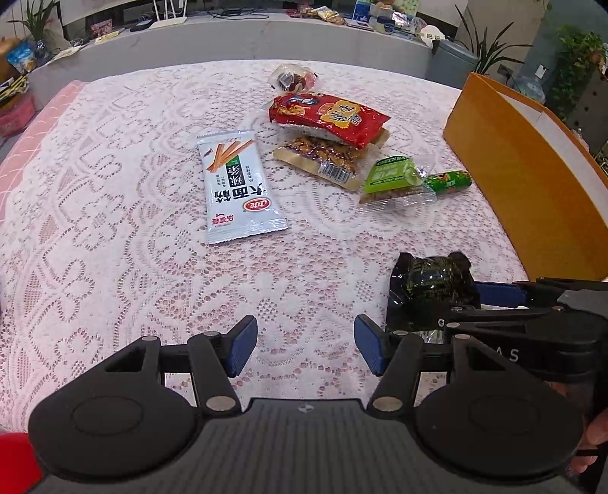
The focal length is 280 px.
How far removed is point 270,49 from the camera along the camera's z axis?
3.909 feet

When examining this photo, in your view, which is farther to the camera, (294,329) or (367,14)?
(367,14)

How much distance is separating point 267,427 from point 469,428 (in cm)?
4.5

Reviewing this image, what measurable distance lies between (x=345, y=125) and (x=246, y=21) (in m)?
1.340

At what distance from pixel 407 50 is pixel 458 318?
1678 mm

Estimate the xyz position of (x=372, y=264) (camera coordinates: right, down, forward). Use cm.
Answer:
(5.4, 0.8, 22.5)

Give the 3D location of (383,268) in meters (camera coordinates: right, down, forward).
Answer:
(0.063, 0.011, 0.224)

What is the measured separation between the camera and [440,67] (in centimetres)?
118.5

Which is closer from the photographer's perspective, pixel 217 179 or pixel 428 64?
pixel 217 179

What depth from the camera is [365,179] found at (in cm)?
26.9

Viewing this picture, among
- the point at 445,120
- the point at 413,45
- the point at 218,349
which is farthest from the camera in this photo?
the point at 413,45

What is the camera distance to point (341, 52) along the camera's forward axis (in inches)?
48.85

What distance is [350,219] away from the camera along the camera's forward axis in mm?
247

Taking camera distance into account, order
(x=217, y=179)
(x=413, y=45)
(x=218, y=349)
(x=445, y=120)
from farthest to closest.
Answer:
(x=413, y=45) > (x=445, y=120) > (x=217, y=179) > (x=218, y=349)

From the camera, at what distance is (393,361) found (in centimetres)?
8.0

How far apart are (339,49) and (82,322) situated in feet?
5.268

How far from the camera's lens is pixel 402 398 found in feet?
0.204

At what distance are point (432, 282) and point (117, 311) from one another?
22.8 cm

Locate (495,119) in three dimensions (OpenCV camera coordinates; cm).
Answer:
(22.7, -16.1, 25.3)

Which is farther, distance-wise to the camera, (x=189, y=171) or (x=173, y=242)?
(x=189, y=171)

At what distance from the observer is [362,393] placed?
6.68 inches

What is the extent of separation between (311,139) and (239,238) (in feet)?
0.426

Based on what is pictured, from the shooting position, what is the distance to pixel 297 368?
0.174 metres
